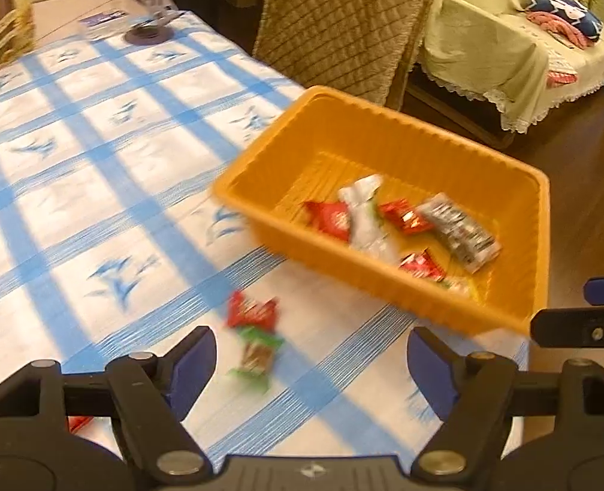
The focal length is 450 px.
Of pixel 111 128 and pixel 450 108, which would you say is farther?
pixel 450 108

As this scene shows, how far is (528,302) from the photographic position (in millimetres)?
309

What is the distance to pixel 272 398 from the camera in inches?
11.69

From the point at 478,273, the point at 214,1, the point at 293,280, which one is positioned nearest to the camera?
the point at 293,280

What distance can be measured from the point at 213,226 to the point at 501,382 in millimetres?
336

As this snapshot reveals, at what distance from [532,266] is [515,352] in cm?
7.5

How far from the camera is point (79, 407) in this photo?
0.09 meters

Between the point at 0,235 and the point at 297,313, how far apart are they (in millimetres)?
286

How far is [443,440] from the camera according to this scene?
2.59 inches

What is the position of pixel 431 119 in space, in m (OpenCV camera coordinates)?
(0.610, -0.590, 1.985)

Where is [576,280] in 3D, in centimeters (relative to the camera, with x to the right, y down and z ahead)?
(102.7, 14.3, 144.6)

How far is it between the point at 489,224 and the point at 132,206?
1.180 feet

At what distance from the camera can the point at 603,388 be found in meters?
0.07

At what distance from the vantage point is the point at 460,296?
295 mm

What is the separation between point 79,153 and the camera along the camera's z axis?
43.8cm

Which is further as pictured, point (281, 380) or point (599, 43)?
point (599, 43)

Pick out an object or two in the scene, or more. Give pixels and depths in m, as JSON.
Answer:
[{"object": "red candy", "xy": [252, 312], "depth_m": 0.324}, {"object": "green-brown candy", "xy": [258, 357], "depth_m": 0.304}, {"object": "orange tray", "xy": [384, 116], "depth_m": 0.443}]

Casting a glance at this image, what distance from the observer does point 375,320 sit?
351 millimetres
